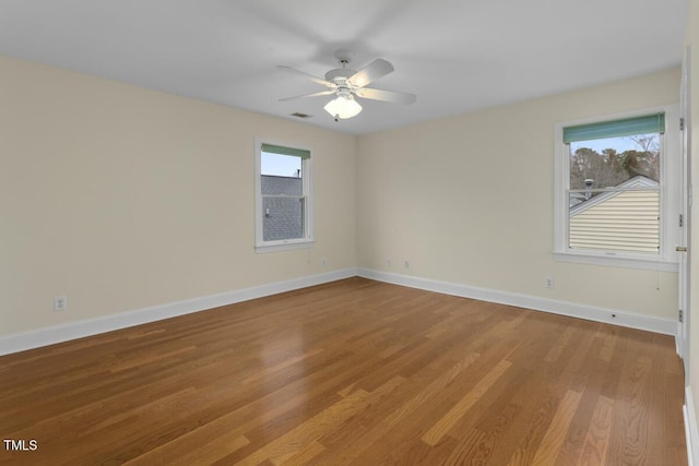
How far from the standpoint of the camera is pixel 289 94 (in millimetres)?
3807

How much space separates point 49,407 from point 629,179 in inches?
203

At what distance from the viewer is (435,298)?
456 cm

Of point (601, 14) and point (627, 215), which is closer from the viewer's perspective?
point (601, 14)

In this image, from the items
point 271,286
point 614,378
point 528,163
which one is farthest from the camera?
point 271,286

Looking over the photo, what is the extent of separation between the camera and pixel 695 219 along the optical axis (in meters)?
1.66

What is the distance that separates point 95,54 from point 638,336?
214 inches

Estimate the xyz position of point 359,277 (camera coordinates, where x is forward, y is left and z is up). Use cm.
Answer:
(593, -18, -79)

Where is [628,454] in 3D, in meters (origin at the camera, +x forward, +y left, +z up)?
(1.66, -1.38, -1.10)

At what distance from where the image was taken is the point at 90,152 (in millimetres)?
3270

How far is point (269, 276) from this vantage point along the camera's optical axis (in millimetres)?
4820

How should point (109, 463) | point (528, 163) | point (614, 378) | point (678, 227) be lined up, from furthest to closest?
point (528, 163), point (678, 227), point (614, 378), point (109, 463)

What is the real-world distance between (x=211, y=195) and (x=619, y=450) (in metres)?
4.25

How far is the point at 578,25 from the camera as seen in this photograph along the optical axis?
240 cm

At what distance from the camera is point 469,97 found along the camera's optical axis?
3.91m

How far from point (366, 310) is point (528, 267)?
203 centimetres

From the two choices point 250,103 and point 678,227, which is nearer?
point 678,227

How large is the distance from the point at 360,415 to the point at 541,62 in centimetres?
324

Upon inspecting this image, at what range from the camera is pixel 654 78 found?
3.21 m

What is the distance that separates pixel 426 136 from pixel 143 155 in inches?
145

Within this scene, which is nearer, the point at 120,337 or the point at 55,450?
the point at 55,450

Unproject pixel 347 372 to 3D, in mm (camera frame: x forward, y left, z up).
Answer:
(2498, 12, -1039)

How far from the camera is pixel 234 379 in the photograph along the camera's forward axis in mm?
2420
